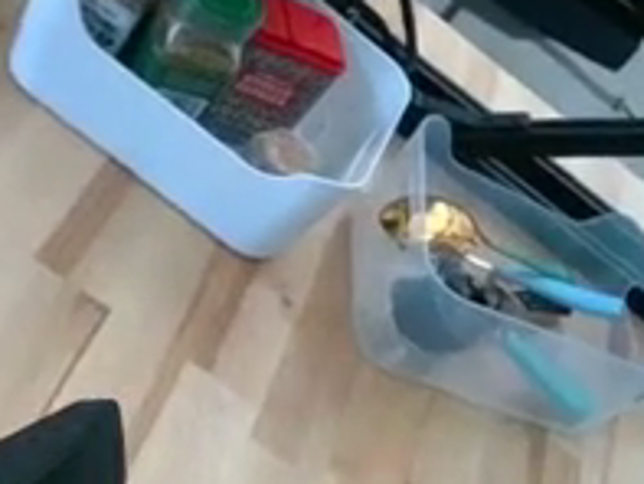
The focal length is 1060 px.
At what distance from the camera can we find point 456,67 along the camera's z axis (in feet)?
2.759

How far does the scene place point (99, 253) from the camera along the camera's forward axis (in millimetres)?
531

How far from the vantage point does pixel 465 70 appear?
0.845 m

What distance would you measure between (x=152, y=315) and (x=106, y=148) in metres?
0.100

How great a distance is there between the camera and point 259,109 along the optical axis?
0.610 metres

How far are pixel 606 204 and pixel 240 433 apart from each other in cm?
42.2

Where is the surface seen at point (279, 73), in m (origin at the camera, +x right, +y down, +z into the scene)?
(-0.022, -0.093, 0.590)

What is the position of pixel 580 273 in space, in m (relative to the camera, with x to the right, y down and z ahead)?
(0.181, 0.022, 0.727)

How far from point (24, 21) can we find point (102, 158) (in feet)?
0.259

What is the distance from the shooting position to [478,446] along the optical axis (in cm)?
60.4

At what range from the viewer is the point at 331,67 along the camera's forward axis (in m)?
0.591

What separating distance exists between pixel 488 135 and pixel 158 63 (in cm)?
27.0

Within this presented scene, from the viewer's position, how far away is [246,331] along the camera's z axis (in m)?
0.555

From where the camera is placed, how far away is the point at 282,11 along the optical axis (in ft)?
1.923

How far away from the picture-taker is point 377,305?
58.6cm

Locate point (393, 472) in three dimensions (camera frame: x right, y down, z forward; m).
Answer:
(0.039, 0.121, 0.555)
